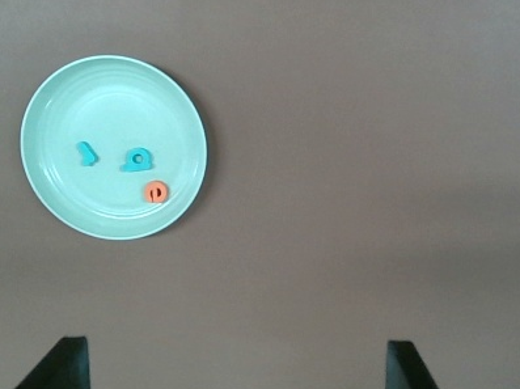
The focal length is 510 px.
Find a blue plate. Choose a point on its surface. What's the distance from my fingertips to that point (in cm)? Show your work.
Where the fingertips would meet: at (242, 351), depth ≈ 16.4 cm
Blue plate: at (108, 111), depth ≈ 55.0 cm
Forward = object depth - fingertip depth = 55.0 - 16.4 = 38.6 cm
Right of the fingertips ≈ -17.1 cm
Down from the fingertips ≈ -12.0 cm
Total distance = sqrt(forward^2 + right^2 + down^2) = sqrt(38.6^2 + (-17.1)^2 + (-12.0)^2) = 43.9 cm
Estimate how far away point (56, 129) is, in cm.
55.1
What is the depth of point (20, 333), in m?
0.607
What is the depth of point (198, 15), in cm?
53.5
